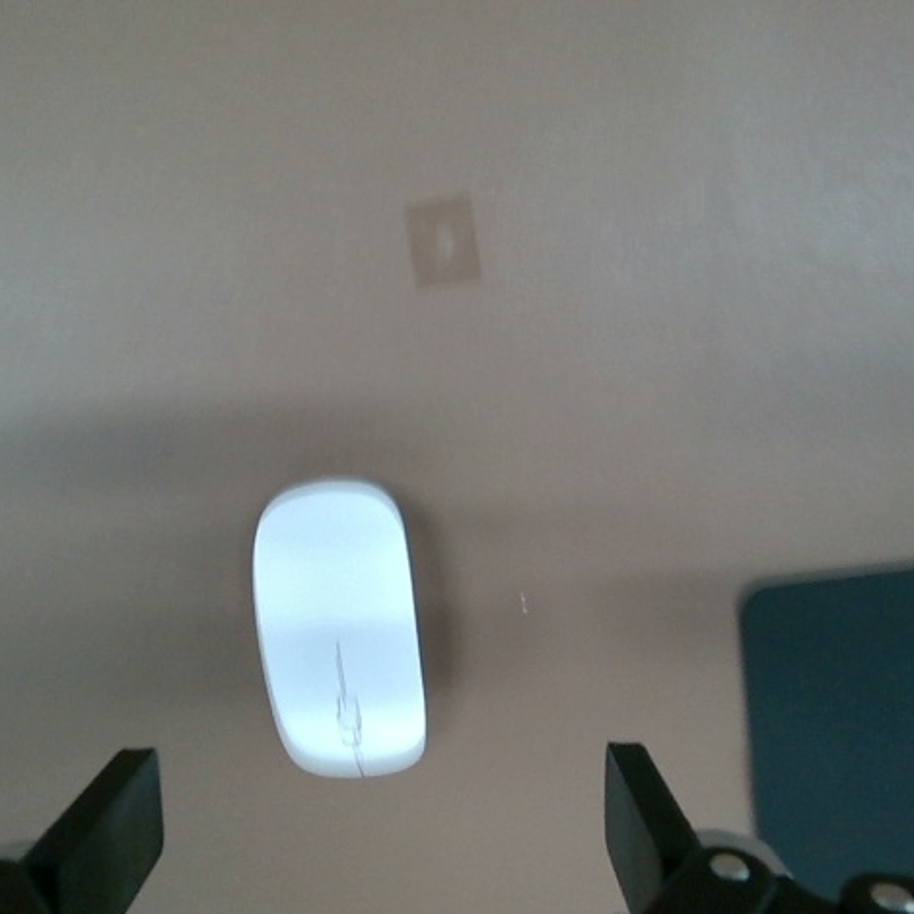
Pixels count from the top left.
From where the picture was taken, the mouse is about 10.8 inches away.
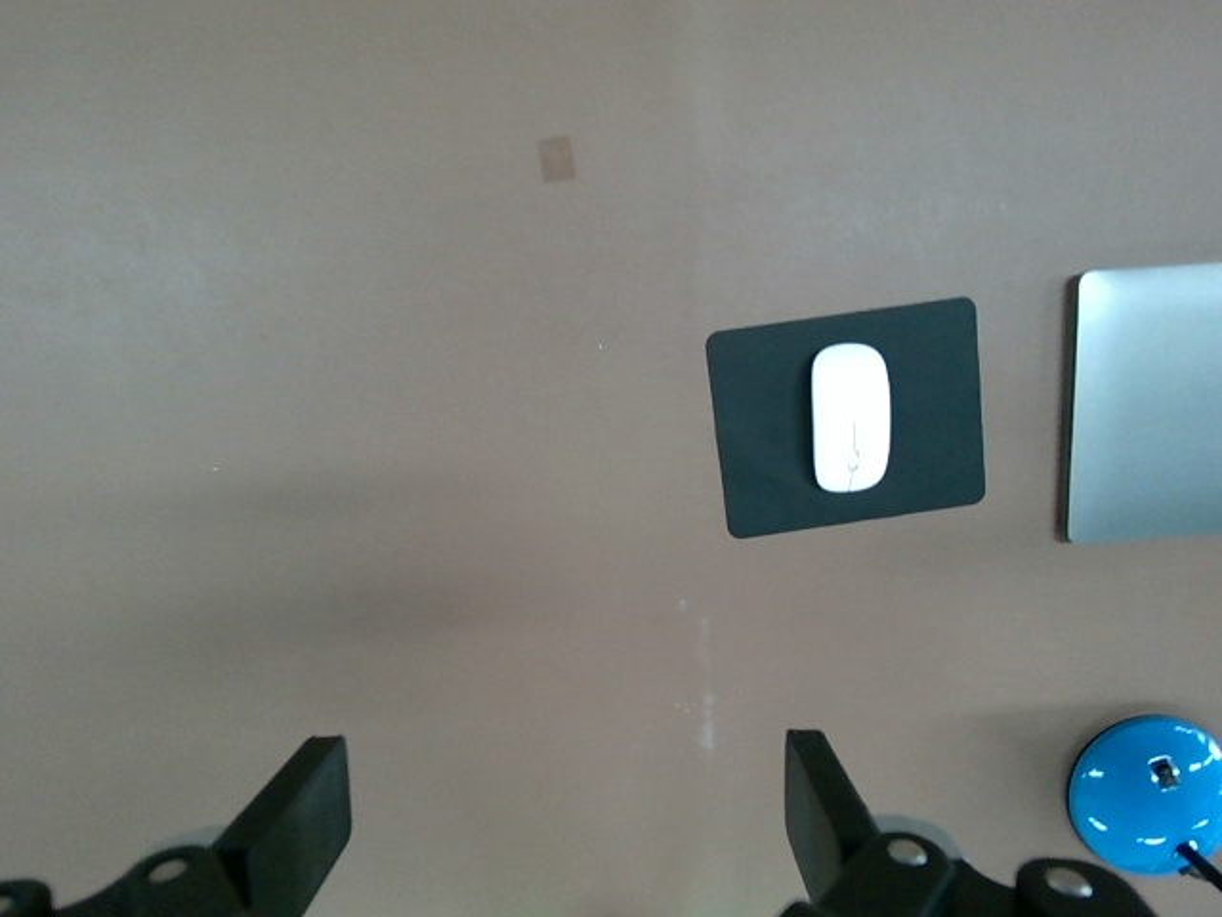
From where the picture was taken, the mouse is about 21.9 inches away.
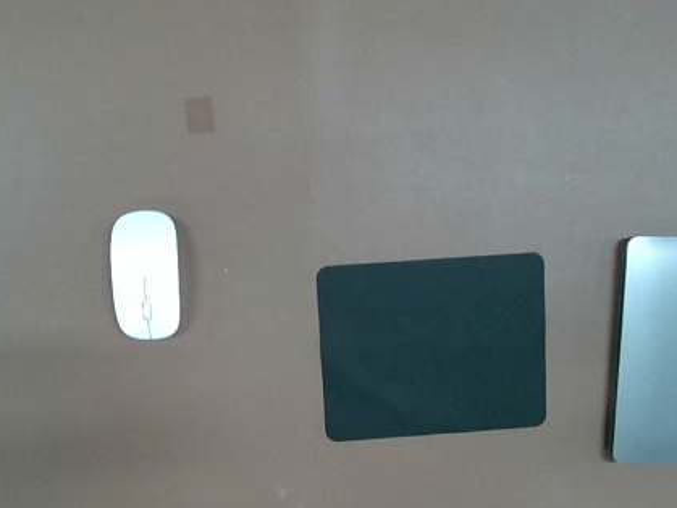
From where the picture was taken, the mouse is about 21.6 inches away.
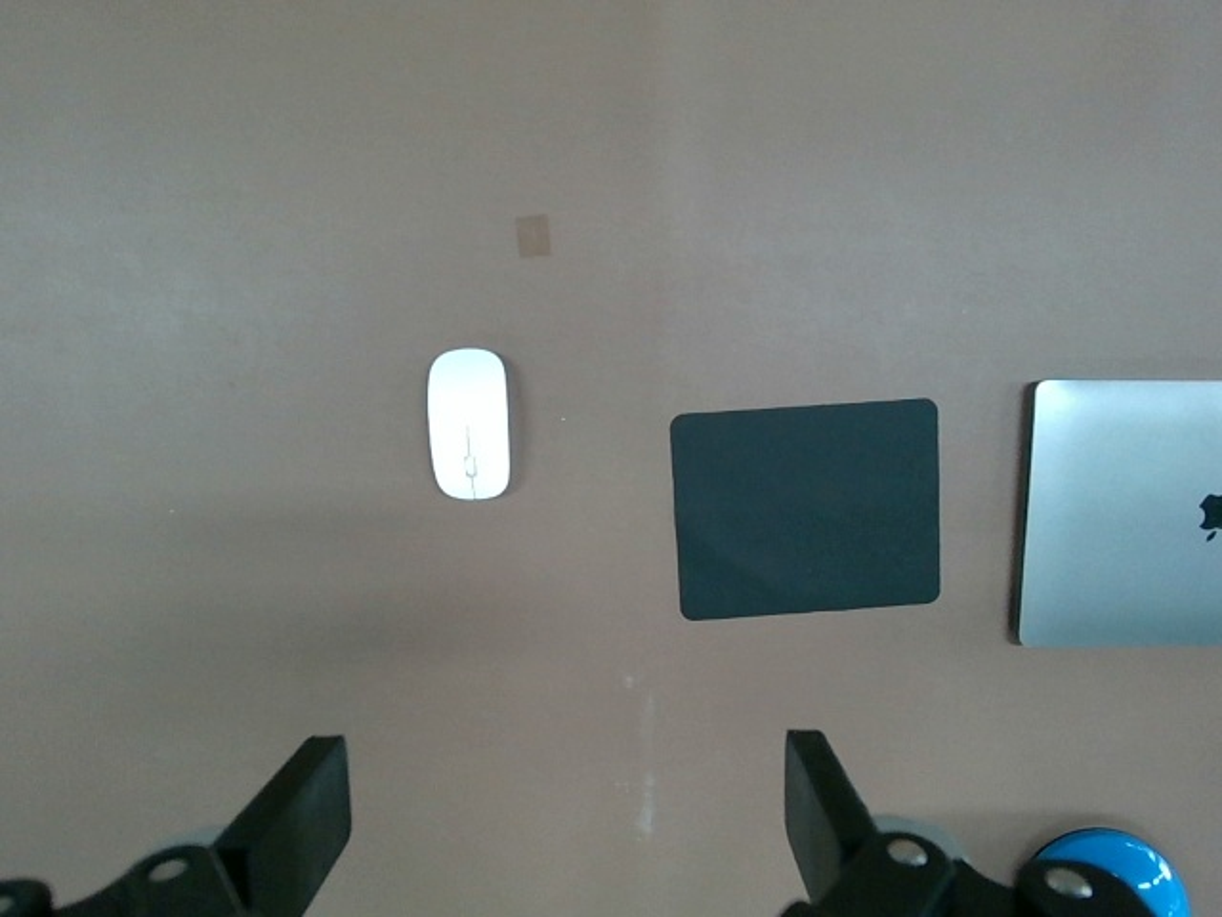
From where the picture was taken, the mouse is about 21.7 inches away.
